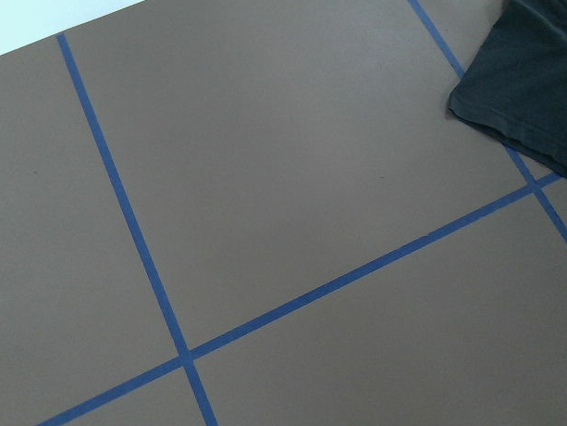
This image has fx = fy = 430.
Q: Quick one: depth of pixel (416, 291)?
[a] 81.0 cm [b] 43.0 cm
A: b
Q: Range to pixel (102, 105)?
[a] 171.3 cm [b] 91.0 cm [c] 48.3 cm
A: c
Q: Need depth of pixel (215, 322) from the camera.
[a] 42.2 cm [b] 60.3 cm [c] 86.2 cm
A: a
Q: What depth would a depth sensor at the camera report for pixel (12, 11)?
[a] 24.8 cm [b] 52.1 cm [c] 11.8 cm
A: b
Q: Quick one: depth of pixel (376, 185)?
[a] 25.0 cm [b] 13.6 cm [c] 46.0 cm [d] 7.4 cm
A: c
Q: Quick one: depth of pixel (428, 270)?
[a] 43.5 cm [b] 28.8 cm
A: a
